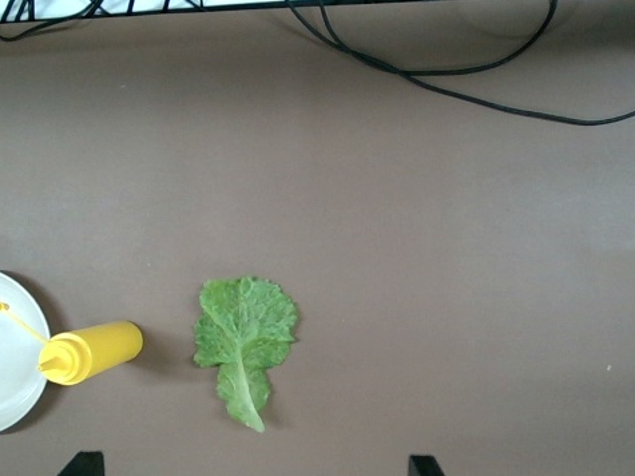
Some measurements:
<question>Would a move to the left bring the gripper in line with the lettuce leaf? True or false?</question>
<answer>True.</answer>
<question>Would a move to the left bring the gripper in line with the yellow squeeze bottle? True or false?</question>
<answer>True.</answer>
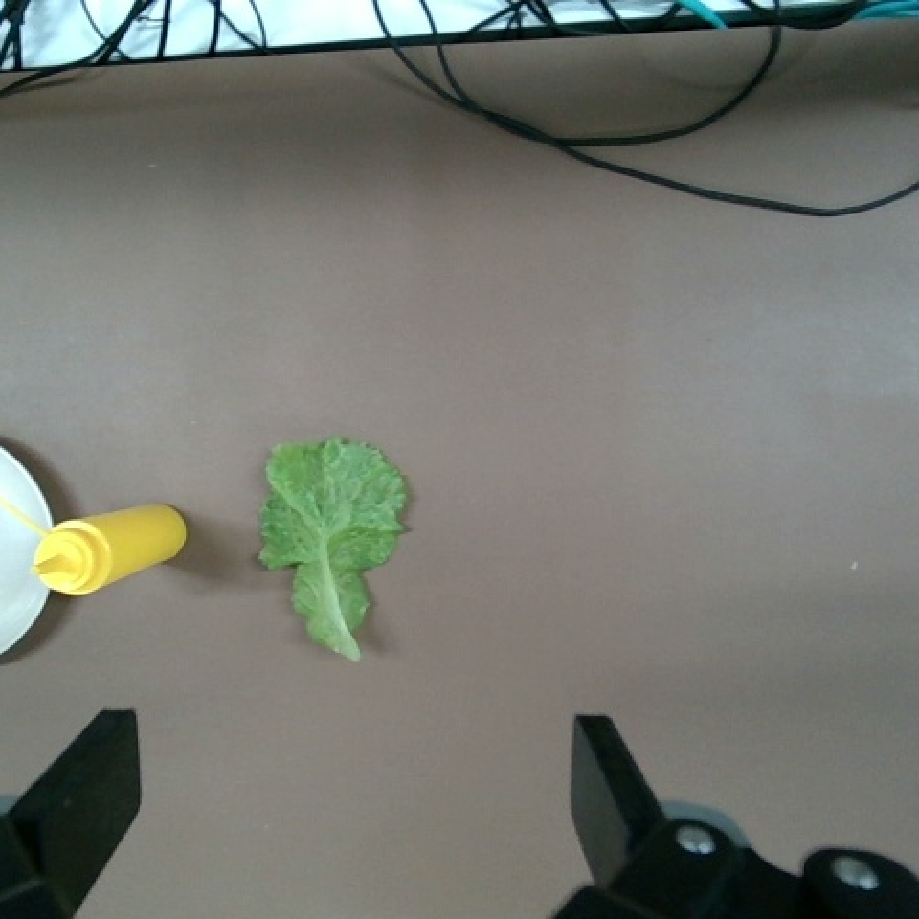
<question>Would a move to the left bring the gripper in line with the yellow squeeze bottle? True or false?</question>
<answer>True.</answer>
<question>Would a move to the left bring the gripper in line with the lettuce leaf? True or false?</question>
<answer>True.</answer>
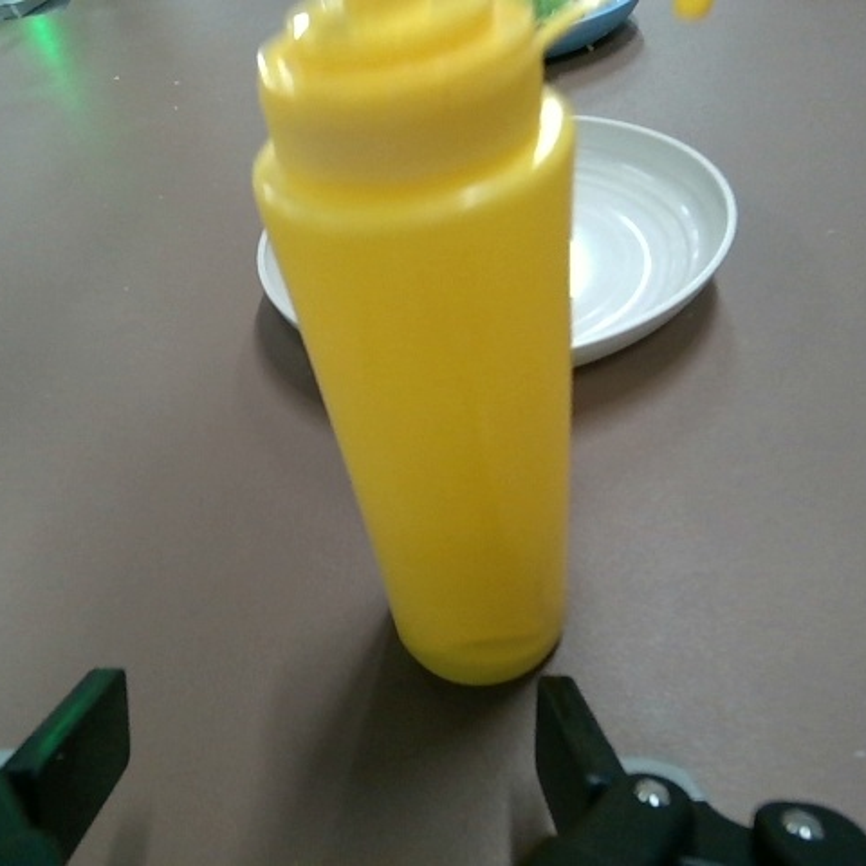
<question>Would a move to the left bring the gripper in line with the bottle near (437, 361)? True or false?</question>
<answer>False.</answer>
